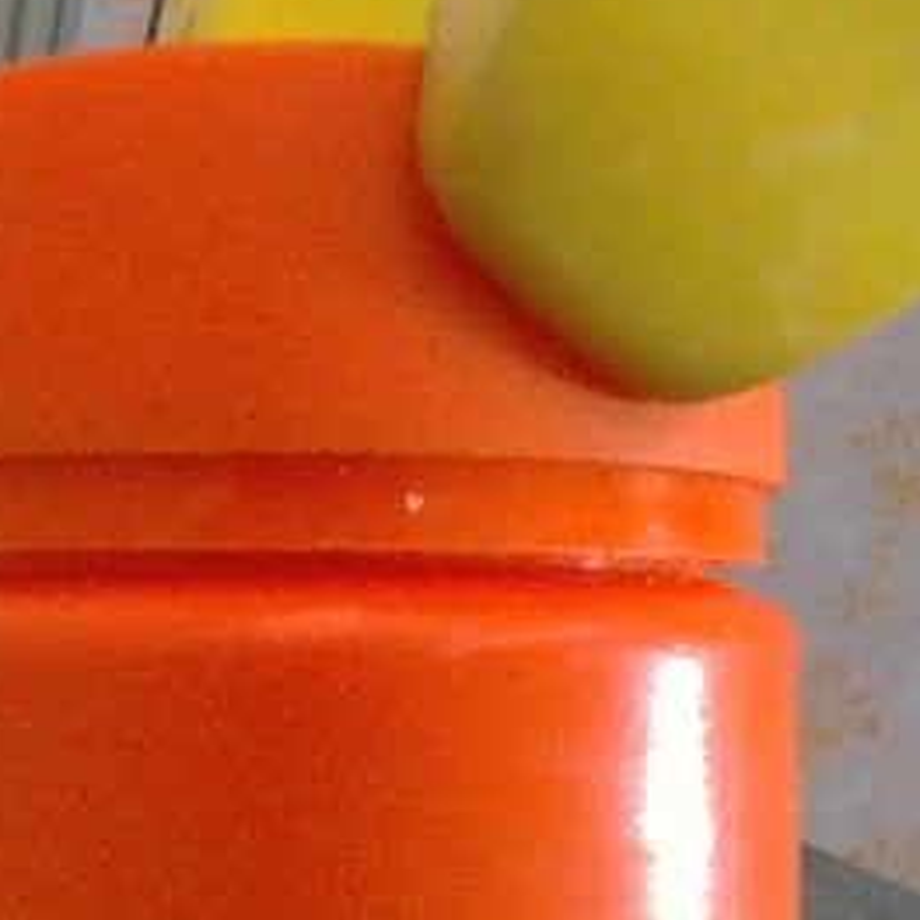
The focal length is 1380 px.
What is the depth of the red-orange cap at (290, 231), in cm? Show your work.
Physical span ≈ 1.6 cm
Endpoints: (286, 456), (294, 46)
Apparent span = sqrt((294 - 286)^2 + (456 - 46)^2) = 410 px
Distance = focal length * physical span / apparent span = 1380 * 1.6 / 410 = 5.4 cm
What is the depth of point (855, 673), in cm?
62.9
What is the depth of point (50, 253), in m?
0.053
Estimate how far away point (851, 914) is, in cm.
54.7
